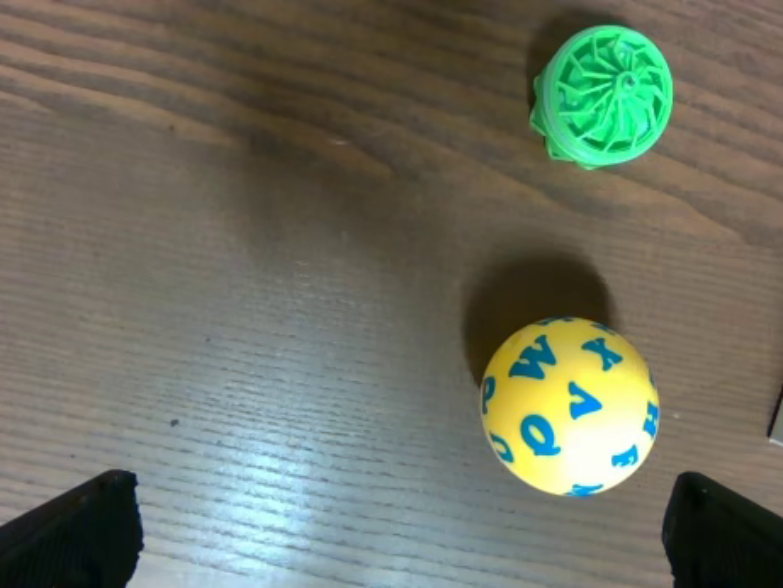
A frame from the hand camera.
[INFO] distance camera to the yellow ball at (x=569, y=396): 18.2 centimetres
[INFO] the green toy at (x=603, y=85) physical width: 5.3 centimetres
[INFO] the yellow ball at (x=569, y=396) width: 6.0 centimetres
